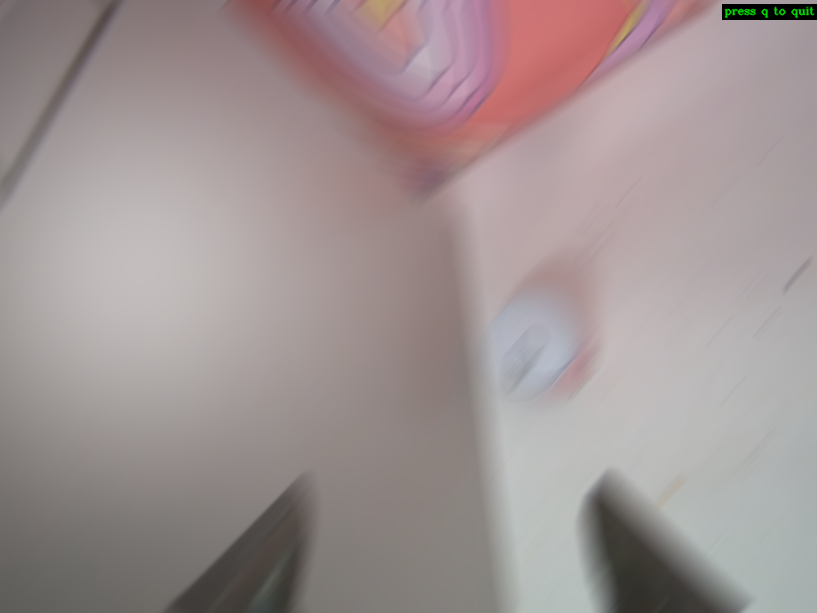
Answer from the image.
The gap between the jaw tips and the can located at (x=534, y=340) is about 19.9 centimeters.
